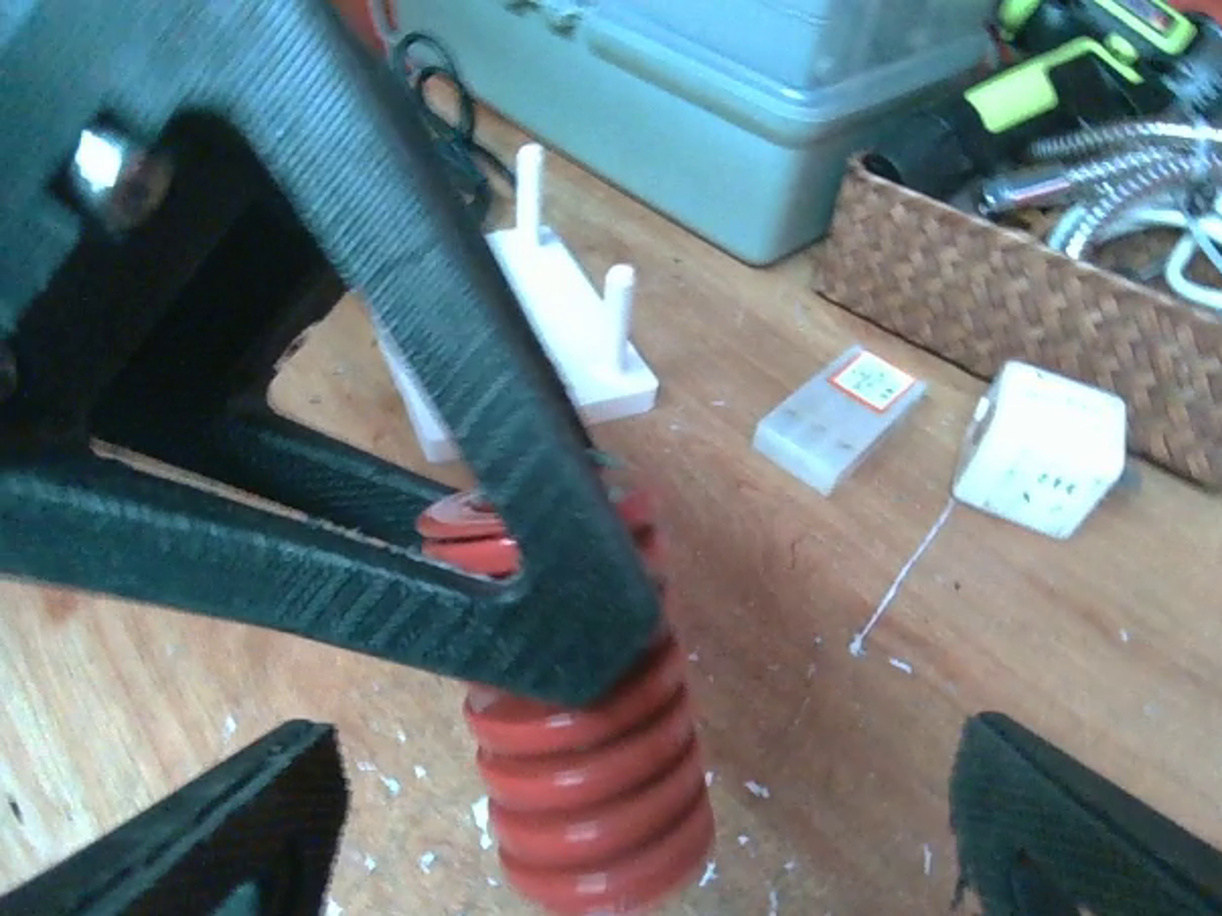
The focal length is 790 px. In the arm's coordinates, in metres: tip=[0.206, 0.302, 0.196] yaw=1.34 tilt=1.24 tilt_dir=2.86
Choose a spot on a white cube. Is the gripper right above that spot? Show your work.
White cube: at (1042, 456)
Spot straight below the gripper: (649, 753)
Error right in the image ≈ 0.192 m
Error up in the image ≈ 0.209 m
Image right, in the arm's axes = (cos(yaw), sin(yaw)) = (cos(1.34), sin(1.34)) = (0.229, 0.973)
Image up, in the arm's axes = (-sin(yaw), cos(yaw)) = (-0.973, 0.229)
Move = error right × image right + error up × image up = 0.192 × (0.229, 0.973) + 0.209 × (-0.973, 0.229) = (-0.159, 0.235) m
New position = tip + move = (0.206, 0.302) + (-0.159, 0.235) = (0.047, 0.537) m
Distance to move = √((-0.159)² + 0.235²) = 0.284 m
Lined up (within 0.02 m)? 0.284 ≥ 0.02, so no
